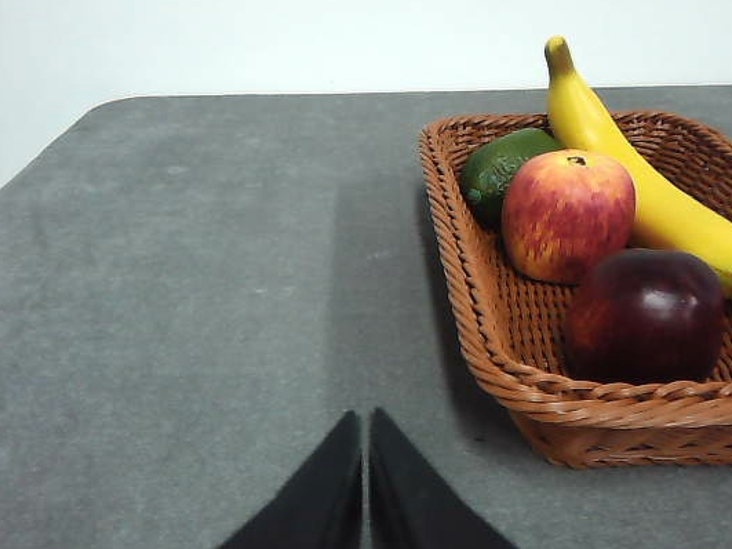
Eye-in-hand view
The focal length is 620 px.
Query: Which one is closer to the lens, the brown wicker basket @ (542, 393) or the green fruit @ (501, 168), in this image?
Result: the brown wicker basket
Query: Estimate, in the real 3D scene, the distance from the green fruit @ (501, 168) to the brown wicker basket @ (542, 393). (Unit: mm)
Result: approximately 203mm
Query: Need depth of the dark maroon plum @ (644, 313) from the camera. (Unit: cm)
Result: approximately 25.2cm
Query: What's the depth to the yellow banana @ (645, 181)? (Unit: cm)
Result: approximately 36.8cm
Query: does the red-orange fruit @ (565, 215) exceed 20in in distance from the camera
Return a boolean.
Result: false
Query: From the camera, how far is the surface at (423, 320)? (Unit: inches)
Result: approximately 13.6in
